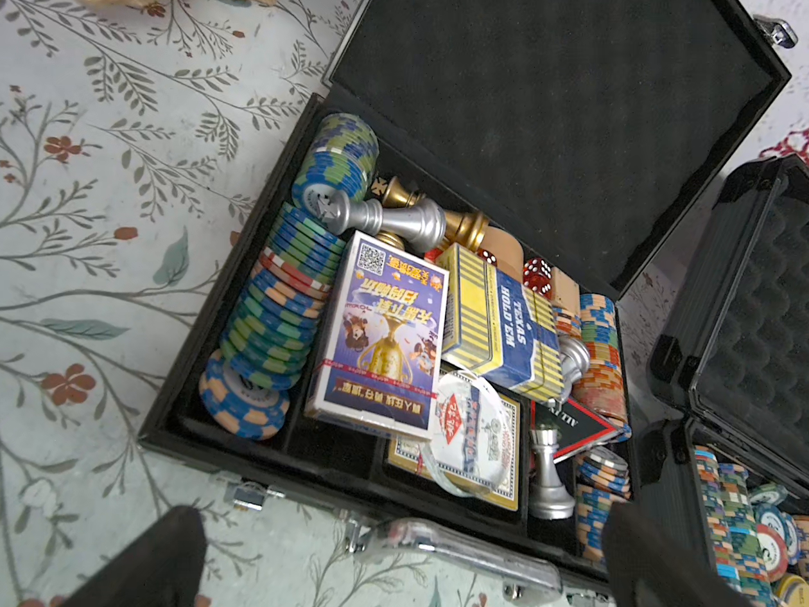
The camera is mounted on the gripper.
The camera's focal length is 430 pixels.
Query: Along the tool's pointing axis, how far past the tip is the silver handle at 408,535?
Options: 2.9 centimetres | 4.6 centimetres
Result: 4.6 centimetres
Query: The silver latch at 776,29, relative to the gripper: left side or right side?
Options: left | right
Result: right
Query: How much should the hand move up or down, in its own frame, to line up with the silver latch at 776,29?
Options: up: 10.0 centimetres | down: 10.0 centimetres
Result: up: 10.0 centimetres
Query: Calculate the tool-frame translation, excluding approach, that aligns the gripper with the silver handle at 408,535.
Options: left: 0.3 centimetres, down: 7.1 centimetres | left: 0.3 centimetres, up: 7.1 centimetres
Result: left: 0.3 centimetres, down: 7.1 centimetres
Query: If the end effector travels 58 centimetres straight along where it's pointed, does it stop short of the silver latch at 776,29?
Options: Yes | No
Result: No
